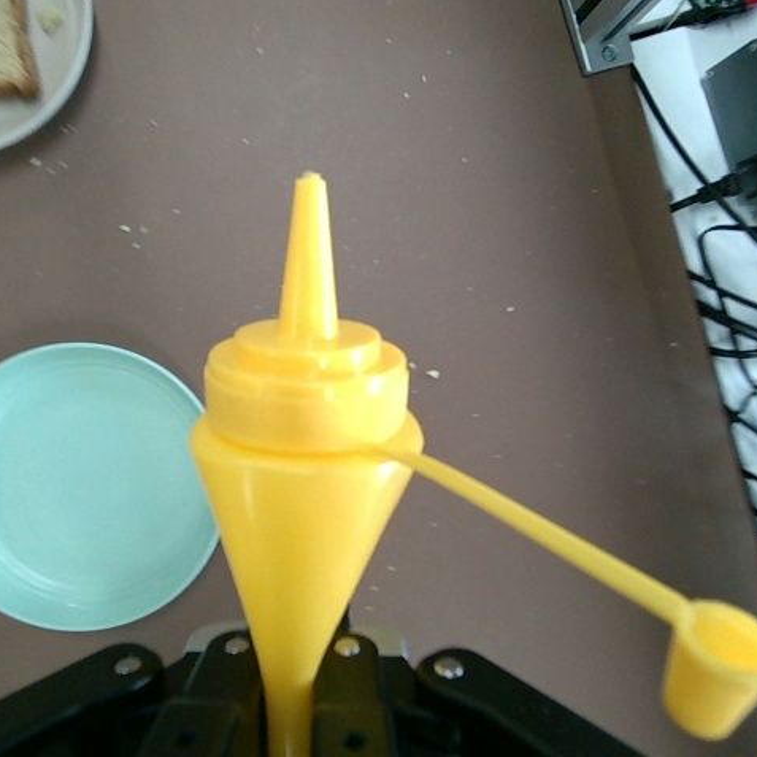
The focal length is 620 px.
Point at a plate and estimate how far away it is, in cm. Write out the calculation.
Location: (70, 514)
Opposite edges: (49, 347), (85, 628)
Size in pixels = √((85 − 49)² + (628 − 347)²) = 283 px
Physical size ≈ 19.7 cm
Distance from the camera = focal length × physical size ÷ size in pixels = 620 × 19.7 ÷ 283 = 43.2 cm
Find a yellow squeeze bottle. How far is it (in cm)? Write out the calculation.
Location: (307, 388)
Opposite edges: (207, 489), (420, 435)
Size in pixels = √((420 − 207)² + (489 − 435)²) = 220 px
Physical size ≈ 3.9 cm
Distance from the camera = focal length × physical size ÷ size in pixels = 620 × 3.9 ÷ 220 = 11.0 cm
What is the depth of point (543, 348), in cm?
47.9
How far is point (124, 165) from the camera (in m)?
0.440
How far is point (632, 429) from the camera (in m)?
0.490
